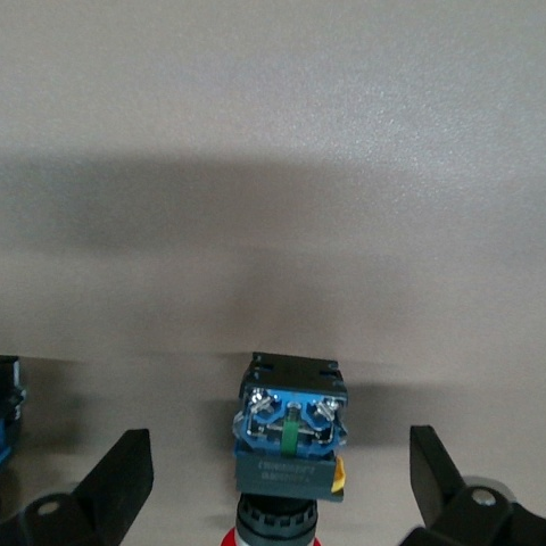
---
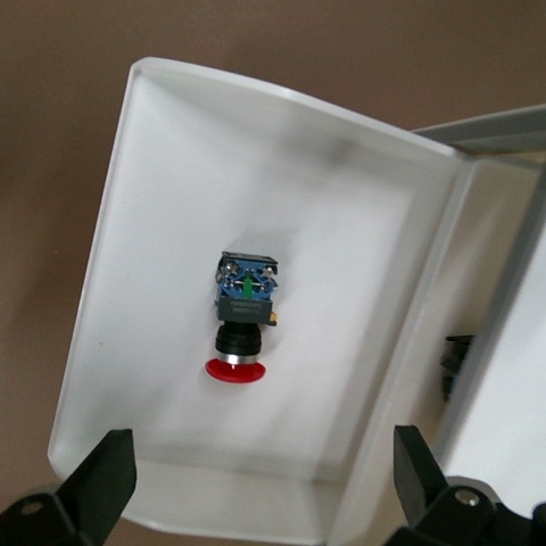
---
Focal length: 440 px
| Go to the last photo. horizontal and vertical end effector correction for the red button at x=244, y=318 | 1.9 cm left, then 1.9 cm up |
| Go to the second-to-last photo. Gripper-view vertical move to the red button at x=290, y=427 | Up |
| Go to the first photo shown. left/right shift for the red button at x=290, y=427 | 0.4 cm right |
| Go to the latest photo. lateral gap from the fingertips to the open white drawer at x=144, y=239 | 7.9 cm left |
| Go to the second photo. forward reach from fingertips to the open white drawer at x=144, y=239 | 11.3 cm |
